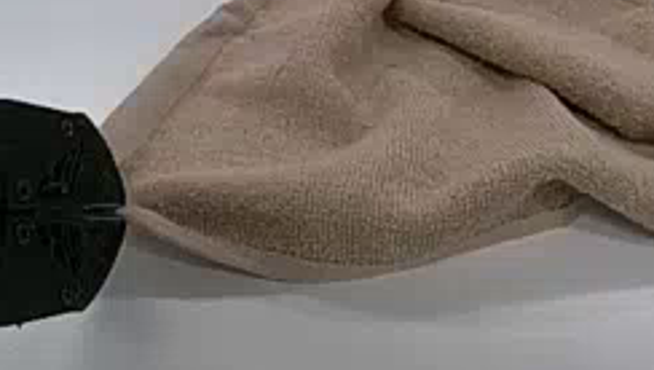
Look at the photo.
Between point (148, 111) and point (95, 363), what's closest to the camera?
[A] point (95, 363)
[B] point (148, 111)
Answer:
[A]
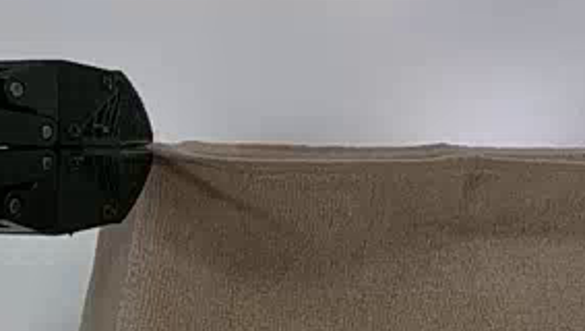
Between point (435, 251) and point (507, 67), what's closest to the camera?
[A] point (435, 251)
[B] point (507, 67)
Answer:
[A]
